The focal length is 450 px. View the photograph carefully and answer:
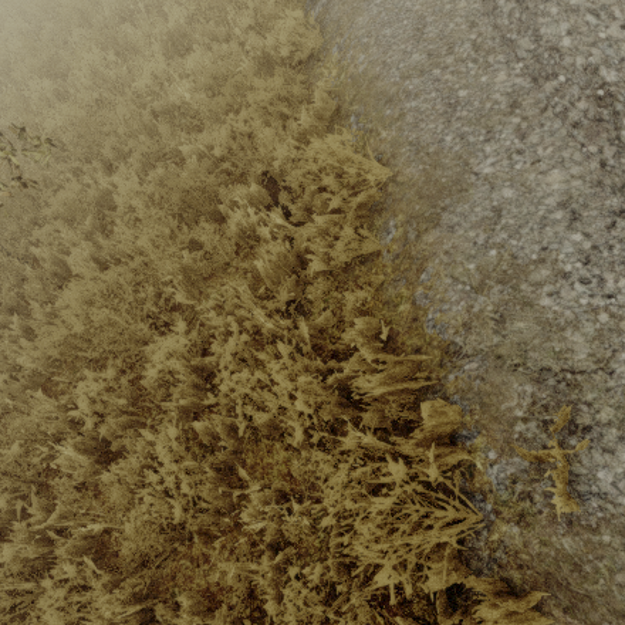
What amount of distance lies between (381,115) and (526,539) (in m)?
3.08

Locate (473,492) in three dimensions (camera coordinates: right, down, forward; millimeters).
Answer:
(840, 941, 2418)

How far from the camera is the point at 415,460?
8.37ft

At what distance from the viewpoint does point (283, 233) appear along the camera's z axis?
363cm

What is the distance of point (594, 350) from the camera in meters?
2.30

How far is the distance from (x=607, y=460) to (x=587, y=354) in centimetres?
51

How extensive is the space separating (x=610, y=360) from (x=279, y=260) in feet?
7.37

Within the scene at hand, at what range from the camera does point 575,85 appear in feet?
9.63

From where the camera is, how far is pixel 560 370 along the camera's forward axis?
2.31 m

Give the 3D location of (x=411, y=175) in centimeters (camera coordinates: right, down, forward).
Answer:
(70, -98, 326)

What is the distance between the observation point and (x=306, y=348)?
3.08 meters

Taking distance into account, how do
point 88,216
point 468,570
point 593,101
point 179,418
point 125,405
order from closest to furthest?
point 468,570 < point 593,101 < point 179,418 < point 125,405 < point 88,216

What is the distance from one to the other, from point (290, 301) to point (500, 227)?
167 cm

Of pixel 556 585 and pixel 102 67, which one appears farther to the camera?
pixel 102 67

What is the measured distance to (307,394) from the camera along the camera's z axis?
9.38ft

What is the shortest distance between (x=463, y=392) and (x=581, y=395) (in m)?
0.56

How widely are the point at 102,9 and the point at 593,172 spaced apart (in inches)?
312

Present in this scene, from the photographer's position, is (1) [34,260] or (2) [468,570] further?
(1) [34,260]

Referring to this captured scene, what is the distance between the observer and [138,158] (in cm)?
487

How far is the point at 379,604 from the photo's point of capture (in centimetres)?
257

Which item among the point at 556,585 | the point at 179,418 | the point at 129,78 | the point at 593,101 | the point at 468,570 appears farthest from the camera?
the point at 129,78

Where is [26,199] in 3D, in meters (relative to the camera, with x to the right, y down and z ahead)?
(-3.31, -1.30, 5.12)

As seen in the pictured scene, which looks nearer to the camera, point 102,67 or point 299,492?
point 299,492
